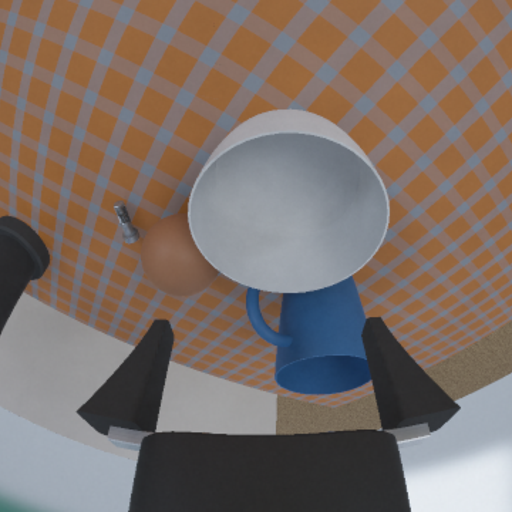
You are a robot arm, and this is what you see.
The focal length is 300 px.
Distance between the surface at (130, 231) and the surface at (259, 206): 11.8 centimeters
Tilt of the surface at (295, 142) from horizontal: 0°
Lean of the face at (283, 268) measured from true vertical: 4°
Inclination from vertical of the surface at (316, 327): 3°
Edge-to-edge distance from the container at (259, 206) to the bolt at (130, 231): 8.0 centimeters
